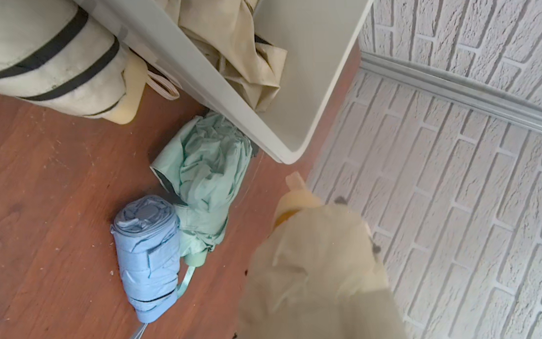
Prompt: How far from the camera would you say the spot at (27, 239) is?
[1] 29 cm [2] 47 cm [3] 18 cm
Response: 1

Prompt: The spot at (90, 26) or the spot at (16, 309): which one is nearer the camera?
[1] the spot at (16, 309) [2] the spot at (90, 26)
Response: 2

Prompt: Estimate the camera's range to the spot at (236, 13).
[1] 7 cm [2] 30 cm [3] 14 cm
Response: 2

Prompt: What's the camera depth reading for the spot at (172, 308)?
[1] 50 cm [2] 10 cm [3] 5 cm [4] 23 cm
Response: 1

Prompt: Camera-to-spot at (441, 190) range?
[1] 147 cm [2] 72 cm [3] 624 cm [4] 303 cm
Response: 2

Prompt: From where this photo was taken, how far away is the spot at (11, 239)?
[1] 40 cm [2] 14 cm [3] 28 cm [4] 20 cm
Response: 3

